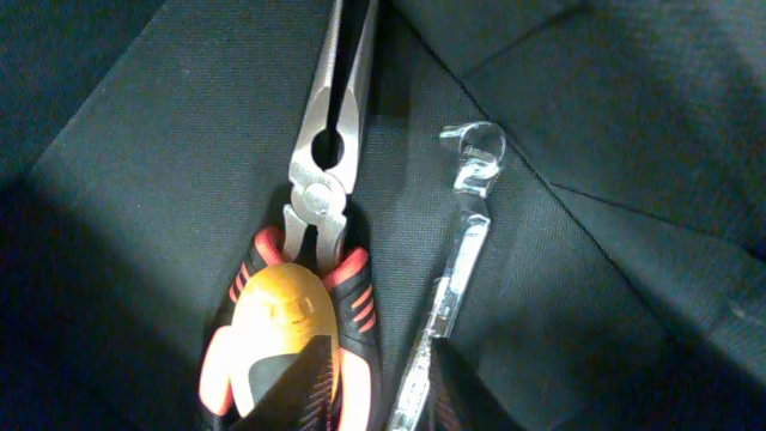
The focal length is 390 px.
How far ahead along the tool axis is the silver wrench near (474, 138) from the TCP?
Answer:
Roughly 4.4 cm.
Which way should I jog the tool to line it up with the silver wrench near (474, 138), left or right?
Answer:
Right.
